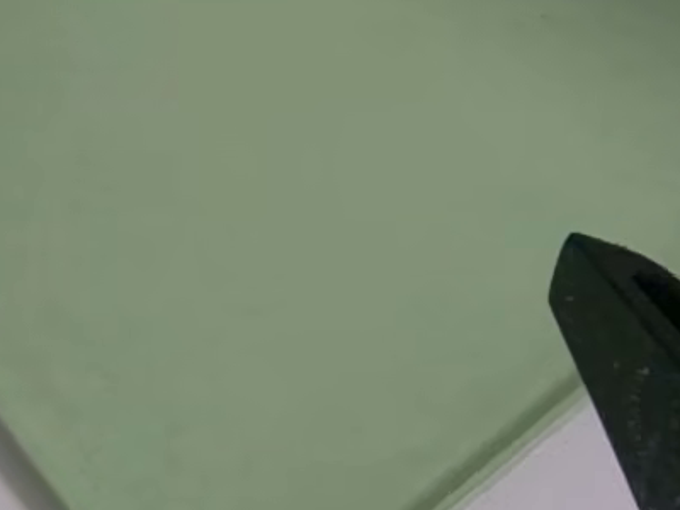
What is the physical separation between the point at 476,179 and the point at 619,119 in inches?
2.54

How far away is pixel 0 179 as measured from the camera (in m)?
0.360

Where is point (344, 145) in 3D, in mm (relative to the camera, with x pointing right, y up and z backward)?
(-1, 38, -401)

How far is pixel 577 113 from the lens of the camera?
0.433 metres

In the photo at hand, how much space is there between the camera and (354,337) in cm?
36.2

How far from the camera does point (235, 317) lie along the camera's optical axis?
35.5 centimetres

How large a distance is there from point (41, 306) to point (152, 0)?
13.8cm

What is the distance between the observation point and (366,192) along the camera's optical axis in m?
0.393

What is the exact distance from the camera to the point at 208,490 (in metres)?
0.323

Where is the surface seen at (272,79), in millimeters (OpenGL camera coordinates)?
(-26, 64, -410)

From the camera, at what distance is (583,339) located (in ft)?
0.424

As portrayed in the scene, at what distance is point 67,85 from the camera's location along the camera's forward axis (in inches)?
15.22

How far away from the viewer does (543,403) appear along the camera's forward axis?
0.367 meters

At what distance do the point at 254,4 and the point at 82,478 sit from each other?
0.201m

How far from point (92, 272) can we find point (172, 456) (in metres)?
0.067

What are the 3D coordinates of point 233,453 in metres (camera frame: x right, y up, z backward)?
(-0.032, -0.060, -0.332)

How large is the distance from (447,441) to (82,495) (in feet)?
0.373
